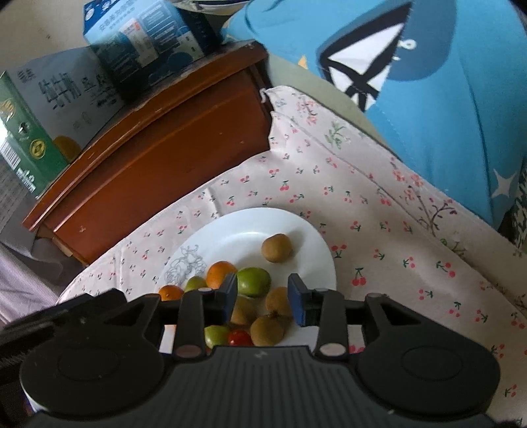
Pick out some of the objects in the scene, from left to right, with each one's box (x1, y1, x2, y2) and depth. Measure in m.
- brown wooden headboard: [24, 42, 271, 264], 0.327 m
- blue cardboard box: [84, 0, 219, 101], 0.375 m
- white plate: [158, 207, 336, 352], 0.287 m
- orange fruit: [158, 285, 184, 301], 0.237 m
- green fruit: [184, 276, 208, 292], 0.245 m
- green fruit: [204, 325, 230, 349], 0.193 m
- orange fruit: [206, 261, 237, 289], 0.230 m
- red tomato: [228, 330, 254, 346], 0.185 m
- brown kiwi fruit: [231, 295, 257, 326], 0.201 m
- green fruit: [236, 267, 271, 297], 0.212 m
- brown kiwi fruit: [250, 315, 284, 346], 0.180 m
- brown kiwi fruit: [261, 233, 293, 263], 0.230 m
- brown kiwi fruit: [265, 287, 293, 318], 0.189 m

